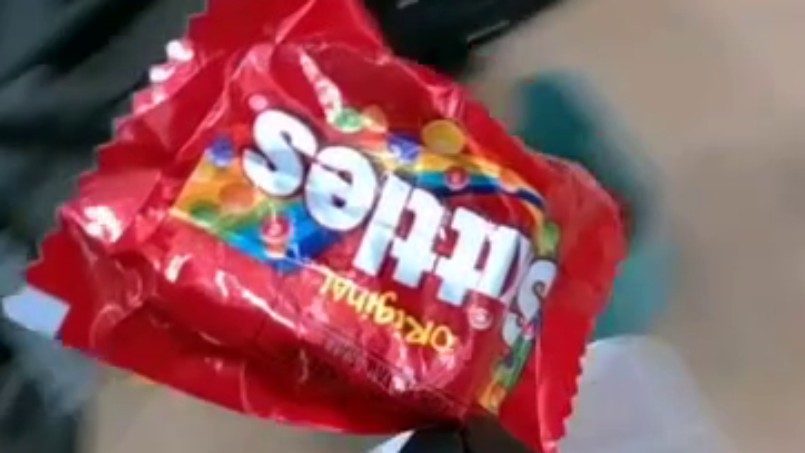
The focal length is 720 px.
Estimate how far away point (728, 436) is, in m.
0.324
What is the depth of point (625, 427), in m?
0.325
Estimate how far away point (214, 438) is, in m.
0.494
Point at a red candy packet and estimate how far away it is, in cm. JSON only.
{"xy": [325, 256], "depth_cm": 9.5}
